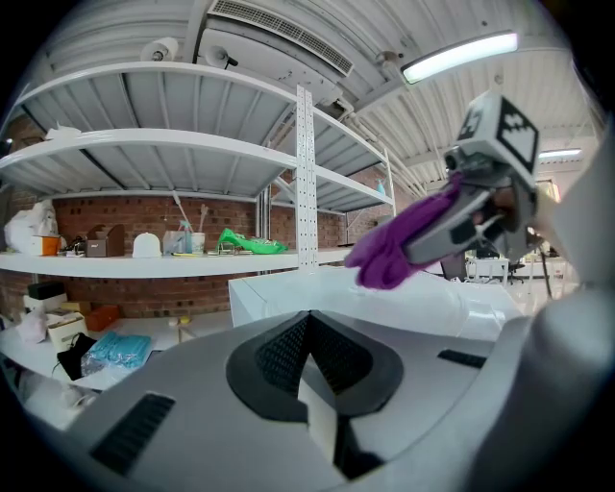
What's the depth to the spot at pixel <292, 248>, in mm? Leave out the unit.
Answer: 1337
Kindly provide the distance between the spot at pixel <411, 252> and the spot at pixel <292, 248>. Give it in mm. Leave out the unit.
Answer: 1238
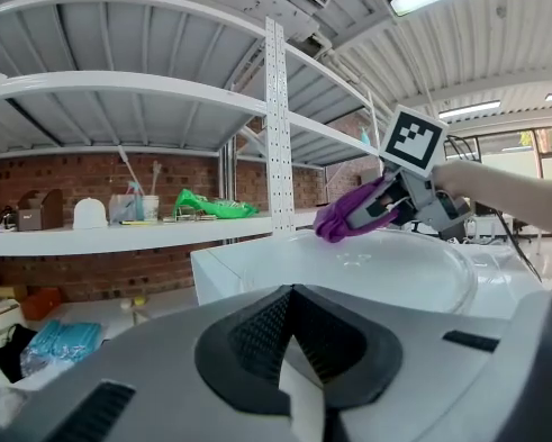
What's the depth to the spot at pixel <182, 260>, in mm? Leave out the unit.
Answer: 1015
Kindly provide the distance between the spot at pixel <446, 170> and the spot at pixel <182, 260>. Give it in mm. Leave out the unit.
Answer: 1224
